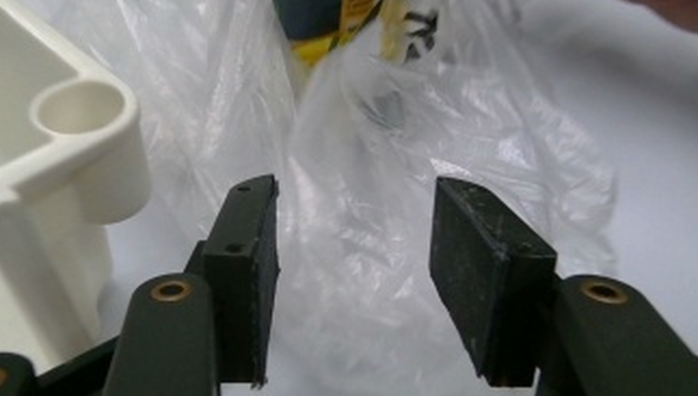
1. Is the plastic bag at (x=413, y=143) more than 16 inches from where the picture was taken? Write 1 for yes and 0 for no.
0
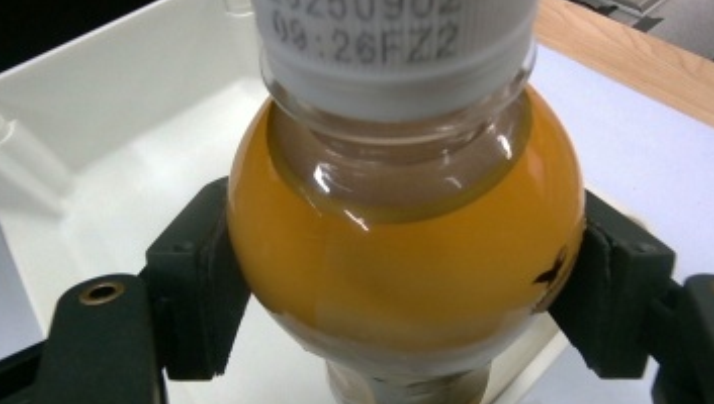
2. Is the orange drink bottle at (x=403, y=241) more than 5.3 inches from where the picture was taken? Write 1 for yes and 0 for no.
0
